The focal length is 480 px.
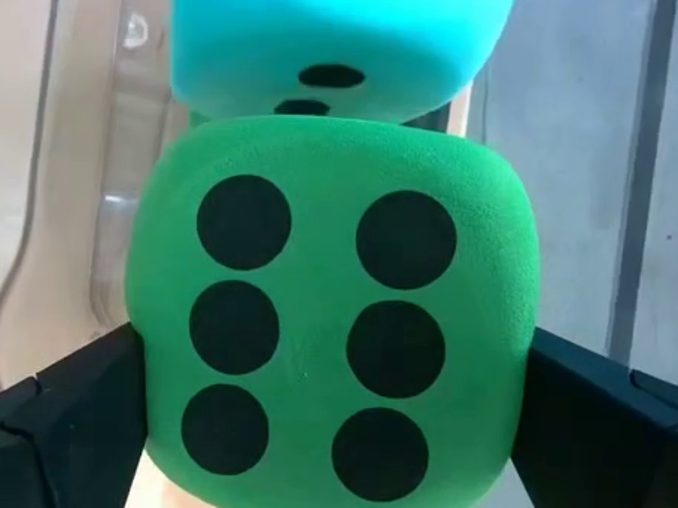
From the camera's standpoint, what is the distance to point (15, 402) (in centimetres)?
6.1

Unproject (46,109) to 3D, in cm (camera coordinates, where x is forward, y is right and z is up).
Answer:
(22.1, -14.2, 7.1)

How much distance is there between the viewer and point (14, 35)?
217mm

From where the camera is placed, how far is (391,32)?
10.7cm

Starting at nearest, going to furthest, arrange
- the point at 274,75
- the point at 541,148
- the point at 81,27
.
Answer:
1. the point at 274,75
2. the point at 81,27
3. the point at 541,148

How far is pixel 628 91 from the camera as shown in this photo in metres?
1.515

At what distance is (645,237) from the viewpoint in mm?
1523

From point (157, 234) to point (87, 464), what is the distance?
3.8cm

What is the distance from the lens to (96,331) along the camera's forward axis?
22.8 cm

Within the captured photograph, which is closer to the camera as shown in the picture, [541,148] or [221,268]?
[221,268]

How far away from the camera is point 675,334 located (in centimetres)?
155.7

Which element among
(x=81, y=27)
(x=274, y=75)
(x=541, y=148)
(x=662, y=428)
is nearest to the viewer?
(x=662, y=428)

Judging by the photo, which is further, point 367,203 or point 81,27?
point 81,27

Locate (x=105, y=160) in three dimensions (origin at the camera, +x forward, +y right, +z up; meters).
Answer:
(0.231, -0.117, 0.047)

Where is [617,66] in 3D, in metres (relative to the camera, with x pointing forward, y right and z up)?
(1.503, 0.795, 0.541)

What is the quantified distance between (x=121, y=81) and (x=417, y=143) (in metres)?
0.205

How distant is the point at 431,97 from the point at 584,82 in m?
1.545

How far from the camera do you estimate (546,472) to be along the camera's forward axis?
8.9 centimetres

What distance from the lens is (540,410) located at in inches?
3.58

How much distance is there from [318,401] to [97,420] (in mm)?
37

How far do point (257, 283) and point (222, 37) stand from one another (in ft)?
0.193

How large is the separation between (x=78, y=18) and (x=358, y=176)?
0.724ft

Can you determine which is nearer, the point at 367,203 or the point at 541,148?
the point at 367,203
